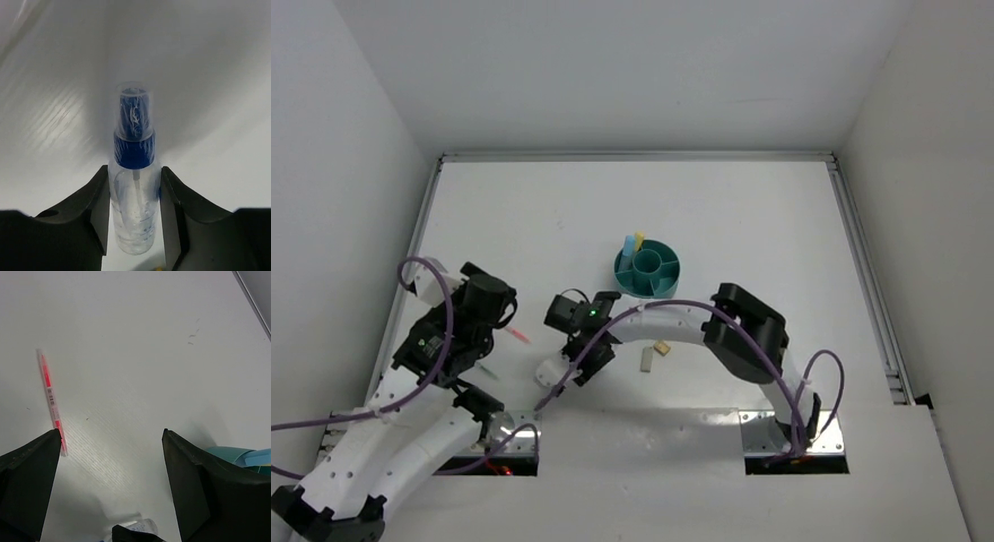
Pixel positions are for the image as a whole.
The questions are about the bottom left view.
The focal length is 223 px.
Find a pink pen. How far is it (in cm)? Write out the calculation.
Pixel: (52, 401)
Edges: (39, 349), (64, 455)
Size in pixels = √((64 − 39)² + (455 − 349)²) = 109 px
True size ≈ 15.3 cm
Distance from the camera = focal length × true size / size in pixels = 223 × 15.3 / 109 = 31.3 cm
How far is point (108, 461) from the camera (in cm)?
34.6
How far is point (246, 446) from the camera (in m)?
0.502
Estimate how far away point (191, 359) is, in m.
0.436
